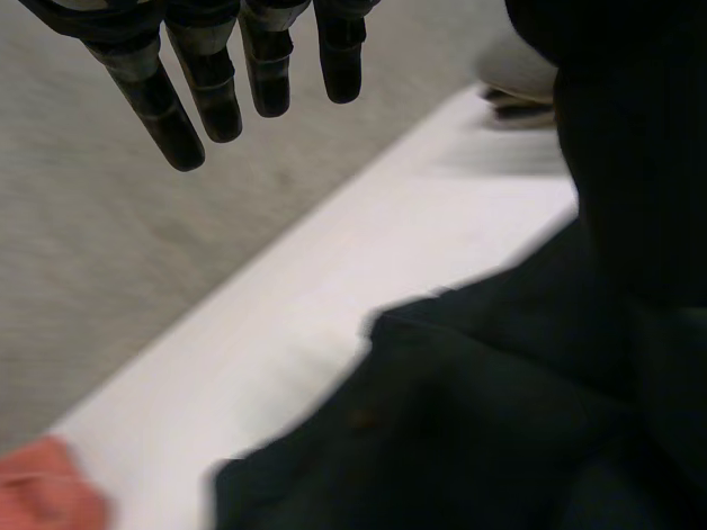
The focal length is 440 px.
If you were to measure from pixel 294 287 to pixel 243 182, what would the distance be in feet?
0.69

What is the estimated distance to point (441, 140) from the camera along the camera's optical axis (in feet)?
2.25

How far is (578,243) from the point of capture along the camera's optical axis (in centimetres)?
23.6

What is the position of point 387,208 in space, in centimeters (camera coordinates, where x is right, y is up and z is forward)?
(4.5, 7.3, 57.6)

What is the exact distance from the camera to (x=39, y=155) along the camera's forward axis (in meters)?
0.51

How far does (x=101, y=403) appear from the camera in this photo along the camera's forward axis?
536 millimetres

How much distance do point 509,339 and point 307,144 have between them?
0.55 metres

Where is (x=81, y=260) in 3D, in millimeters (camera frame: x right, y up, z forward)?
(-336, 6, 544)

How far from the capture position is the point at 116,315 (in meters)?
0.58

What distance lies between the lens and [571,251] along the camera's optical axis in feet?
0.77

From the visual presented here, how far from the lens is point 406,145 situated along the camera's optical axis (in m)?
0.76

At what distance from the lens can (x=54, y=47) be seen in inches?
19.69

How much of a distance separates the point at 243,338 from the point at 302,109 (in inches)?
14.92

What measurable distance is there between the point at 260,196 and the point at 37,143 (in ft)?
0.91

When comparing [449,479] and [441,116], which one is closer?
[449,479]

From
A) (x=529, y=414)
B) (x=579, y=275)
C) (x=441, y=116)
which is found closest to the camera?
(x=529, y=414)

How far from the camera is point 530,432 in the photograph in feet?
0.56

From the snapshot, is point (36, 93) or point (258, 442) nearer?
point (258, 442)

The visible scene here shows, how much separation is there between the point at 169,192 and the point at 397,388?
48.0 centimetres

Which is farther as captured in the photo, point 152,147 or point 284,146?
point 284,146

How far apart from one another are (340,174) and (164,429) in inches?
18.67

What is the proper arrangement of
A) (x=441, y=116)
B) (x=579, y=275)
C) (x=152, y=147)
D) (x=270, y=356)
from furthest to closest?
(x=441, y=116)
(x=152, y=147)
(x=270, y=356)
(x=579, y=275)

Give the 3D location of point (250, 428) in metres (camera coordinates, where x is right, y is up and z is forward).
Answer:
(-0.086, -0.137, 0.368)
